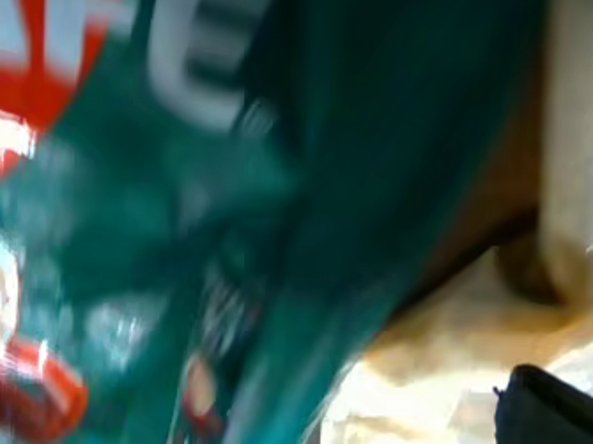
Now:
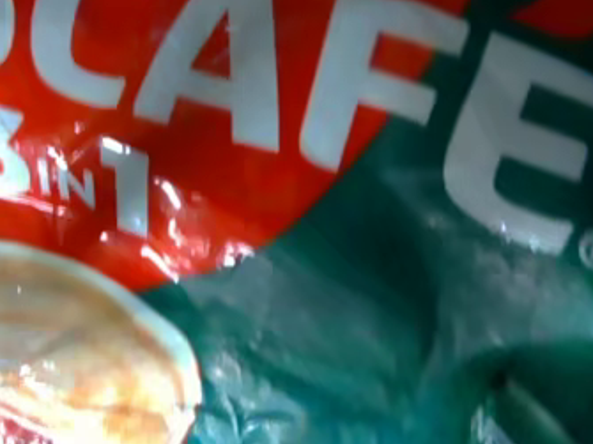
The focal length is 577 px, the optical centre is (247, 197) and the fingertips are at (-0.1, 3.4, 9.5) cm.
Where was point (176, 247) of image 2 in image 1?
out of view
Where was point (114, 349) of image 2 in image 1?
out of view
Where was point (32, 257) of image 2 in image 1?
out of view
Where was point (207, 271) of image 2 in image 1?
out of view
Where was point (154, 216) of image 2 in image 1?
out of view
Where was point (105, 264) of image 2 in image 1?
out of view
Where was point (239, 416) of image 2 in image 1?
[54, 301]
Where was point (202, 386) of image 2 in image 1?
[18, 278]
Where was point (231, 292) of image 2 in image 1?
[20, 192]
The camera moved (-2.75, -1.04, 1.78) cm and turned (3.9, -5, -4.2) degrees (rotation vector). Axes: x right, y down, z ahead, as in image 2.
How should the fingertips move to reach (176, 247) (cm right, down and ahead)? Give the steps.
Same point in image 1: out of view, so can't triangulate
Estimated depth ≈ 8.1 cm
Right of the camera = (x - centre x) * depth / focal length = (176 - 247) * 8.1 / 577 = -1.0 cm
Down from the camera = (y - centre y) * depth / focal length = (247 - 197) * 8.1 / 577 = 0.7 cm
From the fingertips = (right, down, depth) - fingertips = (-1.0, 0.7, 8.1) - (-0.1, 3.4, 9.5) = (-0.9, -2.7, -1.4) cm
Would closing now pinch that exact spot? no
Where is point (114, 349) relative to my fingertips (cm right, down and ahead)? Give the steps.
Same point in image 1: out of view, so can't triangulate
Estimated depth ≈ 9.2 cm
Right of the camera = (x - centre x) * depth / focal length = (114 - 247) * 9.2 / 577 = -2.1 cm
Down from the camera = (y - centre y) * depth / focal length = (349 - 197) * 9.2 / 577 = 2.4 cm
From the fingertips = (right, down, depth) - fingertips = (-2.1, 2.4, 9.2) - (-0.1, 3.4, 9.5) = (-2.0, -1.0, -0.3) cm
Would closing now pinch that exact spot? maybe
